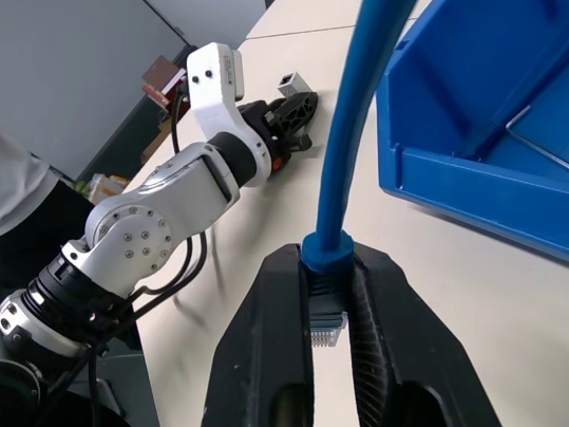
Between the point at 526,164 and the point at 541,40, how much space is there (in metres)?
0.07

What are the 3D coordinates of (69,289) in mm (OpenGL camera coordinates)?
(-144, -51, -275)

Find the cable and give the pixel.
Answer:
(354, 123)

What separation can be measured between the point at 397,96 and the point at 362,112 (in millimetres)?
150

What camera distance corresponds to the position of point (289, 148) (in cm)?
37.6

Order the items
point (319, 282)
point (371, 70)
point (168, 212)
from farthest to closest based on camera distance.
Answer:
1. point (168, 212)
2. point (319, 282)
3. point (371, 70)

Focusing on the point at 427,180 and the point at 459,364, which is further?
the point at 427,180

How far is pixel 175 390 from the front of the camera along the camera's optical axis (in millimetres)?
309

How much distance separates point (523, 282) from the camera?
186 millimetres

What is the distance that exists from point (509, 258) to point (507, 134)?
7.7cm

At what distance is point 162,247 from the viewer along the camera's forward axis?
295mm

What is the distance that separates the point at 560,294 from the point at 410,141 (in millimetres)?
95

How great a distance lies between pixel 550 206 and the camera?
0.15 meters

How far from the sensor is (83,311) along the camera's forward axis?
28.0 centimetres

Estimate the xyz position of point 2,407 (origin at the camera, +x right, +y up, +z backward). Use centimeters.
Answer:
(-17.5, -12.0, -25.2)

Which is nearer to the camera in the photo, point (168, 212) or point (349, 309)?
point (349, 309)

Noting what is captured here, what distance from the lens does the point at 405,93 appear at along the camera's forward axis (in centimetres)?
20.4

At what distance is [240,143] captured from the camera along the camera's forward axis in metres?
0.34
